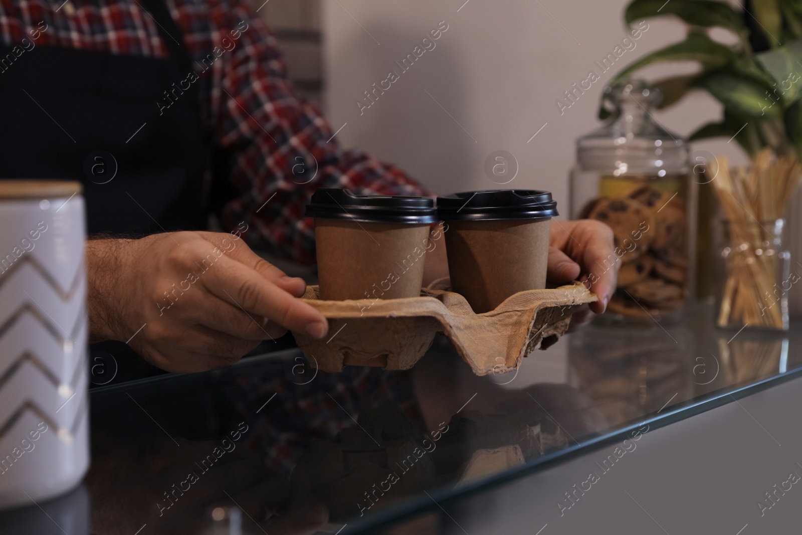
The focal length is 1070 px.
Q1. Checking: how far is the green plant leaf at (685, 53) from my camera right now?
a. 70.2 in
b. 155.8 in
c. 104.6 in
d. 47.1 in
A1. d

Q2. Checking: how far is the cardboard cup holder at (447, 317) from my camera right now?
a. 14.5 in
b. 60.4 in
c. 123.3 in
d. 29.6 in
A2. d

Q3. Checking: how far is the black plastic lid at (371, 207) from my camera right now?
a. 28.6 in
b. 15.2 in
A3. a

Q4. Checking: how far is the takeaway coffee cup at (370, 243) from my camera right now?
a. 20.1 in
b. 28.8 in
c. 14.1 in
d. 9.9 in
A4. b

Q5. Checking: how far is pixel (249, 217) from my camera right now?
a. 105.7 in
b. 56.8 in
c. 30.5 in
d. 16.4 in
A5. b

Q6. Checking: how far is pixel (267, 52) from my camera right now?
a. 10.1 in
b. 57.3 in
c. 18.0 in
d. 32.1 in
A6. b

